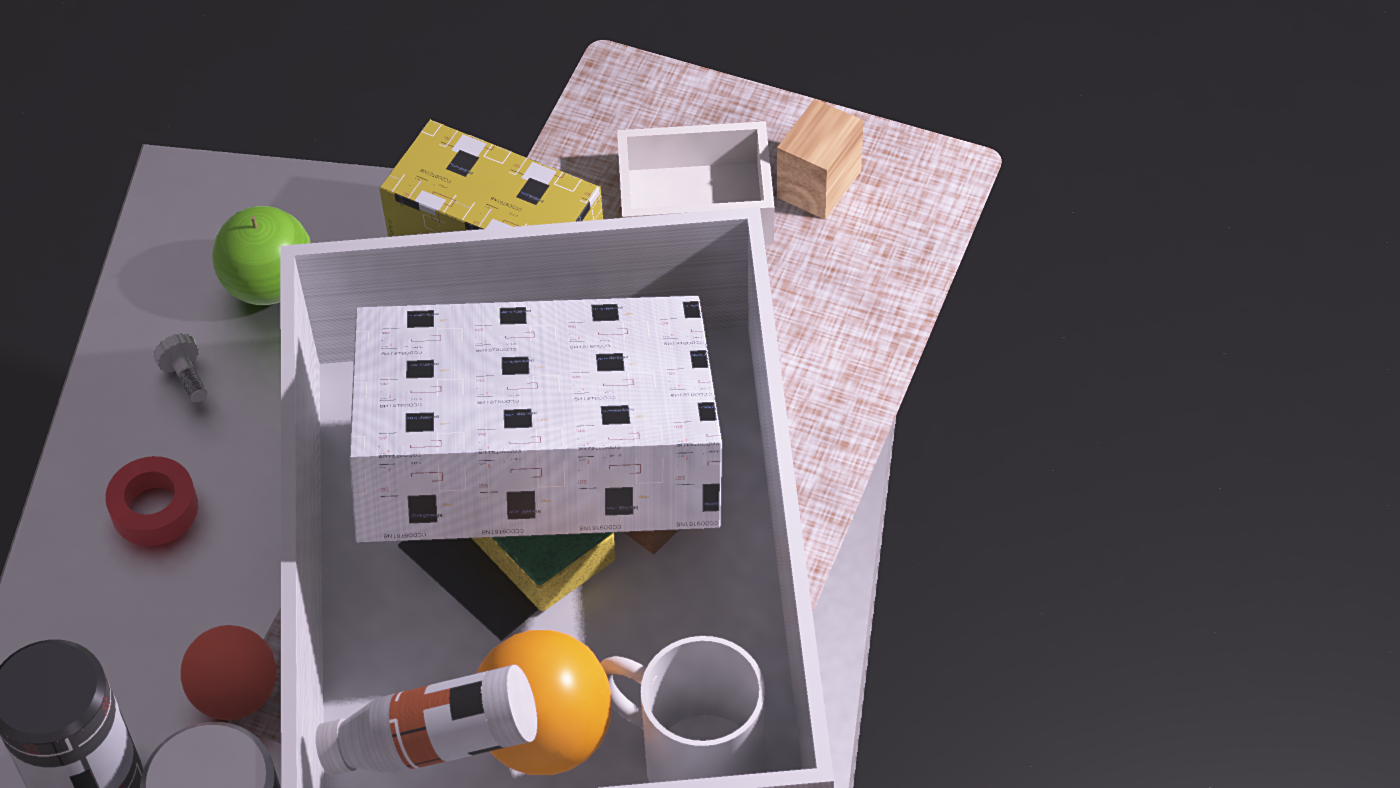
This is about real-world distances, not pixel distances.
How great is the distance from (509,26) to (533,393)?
1387mm

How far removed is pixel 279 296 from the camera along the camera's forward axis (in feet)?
5.868

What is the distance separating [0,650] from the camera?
5.475 feet

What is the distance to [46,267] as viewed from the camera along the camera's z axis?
2.727 m

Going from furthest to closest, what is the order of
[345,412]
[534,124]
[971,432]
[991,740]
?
1. [534,124]
2. [971,432]
3. [991,740]
4. [345,412]

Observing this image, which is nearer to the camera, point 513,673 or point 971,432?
point 513,673

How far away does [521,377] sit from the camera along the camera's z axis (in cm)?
158.8

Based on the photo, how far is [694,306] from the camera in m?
1.656

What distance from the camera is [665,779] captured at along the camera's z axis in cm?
156.6

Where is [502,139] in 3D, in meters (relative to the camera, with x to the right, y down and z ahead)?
(-0.205, -0.264, 2.811)

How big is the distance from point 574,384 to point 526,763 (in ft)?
0.727

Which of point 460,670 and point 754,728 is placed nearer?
point 754,728

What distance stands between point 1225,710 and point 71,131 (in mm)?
1318

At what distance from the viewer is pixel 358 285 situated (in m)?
1.718

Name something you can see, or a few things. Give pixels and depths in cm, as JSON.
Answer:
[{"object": "block", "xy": [819, 158], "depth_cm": 180.9}]

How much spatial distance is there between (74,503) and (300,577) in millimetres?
228

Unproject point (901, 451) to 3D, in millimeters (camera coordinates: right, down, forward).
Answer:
(192, 55, 2583)

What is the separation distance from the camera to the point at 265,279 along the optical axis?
1773 millimetres
